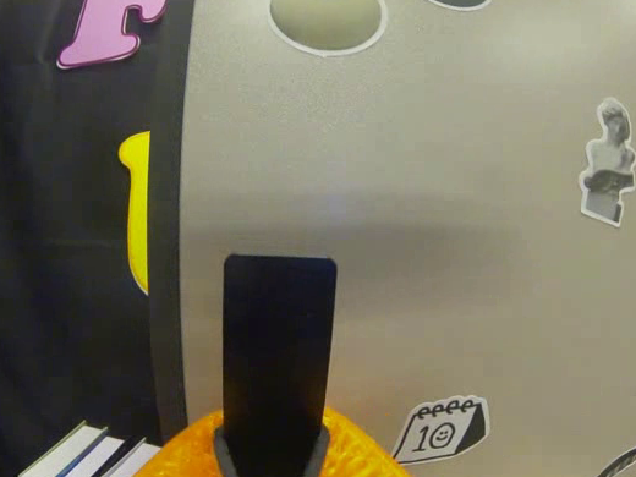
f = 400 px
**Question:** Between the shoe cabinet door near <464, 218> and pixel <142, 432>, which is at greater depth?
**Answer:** Pixel <142, 432>

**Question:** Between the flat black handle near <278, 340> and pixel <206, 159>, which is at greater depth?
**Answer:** Pixel <206, 159>

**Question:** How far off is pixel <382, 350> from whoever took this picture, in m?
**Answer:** 0.138 metres

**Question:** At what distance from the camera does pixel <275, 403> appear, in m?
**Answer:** 0.105 metres

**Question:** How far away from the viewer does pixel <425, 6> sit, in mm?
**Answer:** 130 millimetres

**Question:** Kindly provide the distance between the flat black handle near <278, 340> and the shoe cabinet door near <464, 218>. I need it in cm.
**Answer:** 8.1 centimetres

